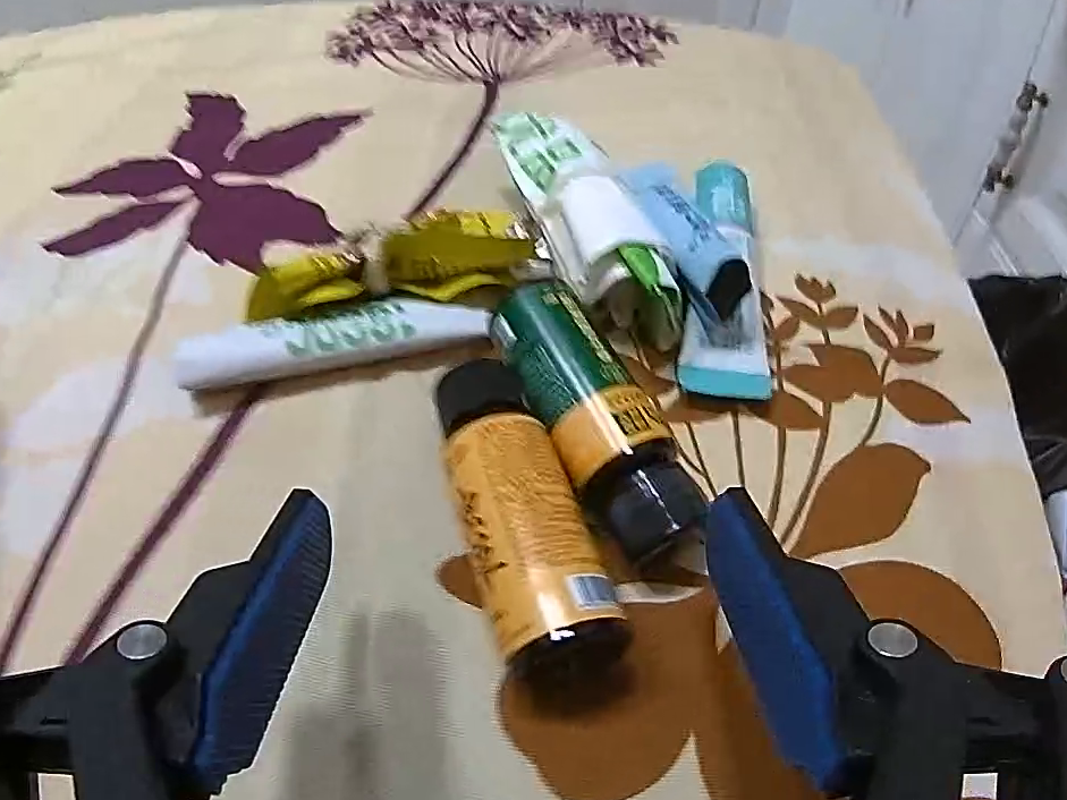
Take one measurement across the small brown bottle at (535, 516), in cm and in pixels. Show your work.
Real size ≈ 2.2 cm
Opposite edges: (468, 544), (575, 501)
Size in pixels = √((575 − 468)² + (544 − 501)²) = 115 px
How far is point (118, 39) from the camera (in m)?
0.343
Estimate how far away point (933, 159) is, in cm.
66.9
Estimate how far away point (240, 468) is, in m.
0.156
